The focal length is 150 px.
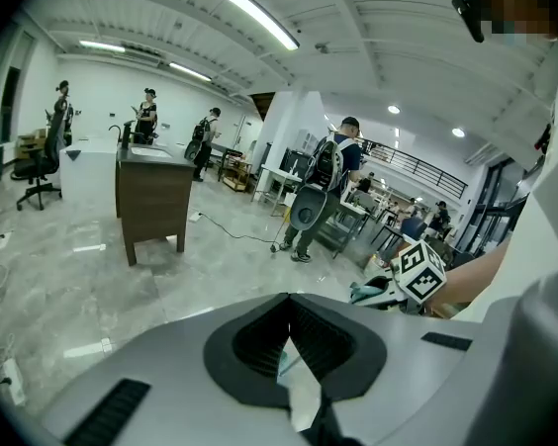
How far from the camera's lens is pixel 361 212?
193.3 cm

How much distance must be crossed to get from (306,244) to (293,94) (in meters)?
3.072

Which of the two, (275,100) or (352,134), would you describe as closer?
(352,134)

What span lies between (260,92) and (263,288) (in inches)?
177.69

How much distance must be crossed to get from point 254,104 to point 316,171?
15.382 ft

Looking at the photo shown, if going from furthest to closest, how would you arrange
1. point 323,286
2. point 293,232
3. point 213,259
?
point 293,232 → point 323,286 → point 213,259

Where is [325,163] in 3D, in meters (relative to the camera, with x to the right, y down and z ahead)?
(0.418, -0.533, 1.246)

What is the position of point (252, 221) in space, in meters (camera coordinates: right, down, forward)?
(-0.395, -0.030, 2.237)

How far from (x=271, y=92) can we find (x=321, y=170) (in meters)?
3.597

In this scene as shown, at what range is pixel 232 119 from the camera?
4.768 metres

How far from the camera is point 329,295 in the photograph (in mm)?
1343

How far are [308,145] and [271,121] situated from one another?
1586 millimetres

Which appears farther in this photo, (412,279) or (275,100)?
(275,100)

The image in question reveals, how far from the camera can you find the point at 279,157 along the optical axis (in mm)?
3030

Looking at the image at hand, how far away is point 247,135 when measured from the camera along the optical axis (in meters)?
5.319

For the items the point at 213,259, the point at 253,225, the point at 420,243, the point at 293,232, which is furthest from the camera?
the point at 253,225

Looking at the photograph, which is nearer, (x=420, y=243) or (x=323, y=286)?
(x=420, y=243)

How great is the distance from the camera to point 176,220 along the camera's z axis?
38.93 inches

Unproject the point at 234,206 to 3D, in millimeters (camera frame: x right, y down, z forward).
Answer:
(-753, -286, 2501)

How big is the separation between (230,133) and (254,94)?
70.44 inches

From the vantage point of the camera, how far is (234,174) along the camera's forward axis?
3.706 meters

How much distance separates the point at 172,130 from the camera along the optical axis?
373.5 cm

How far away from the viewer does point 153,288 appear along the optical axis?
0.777 m
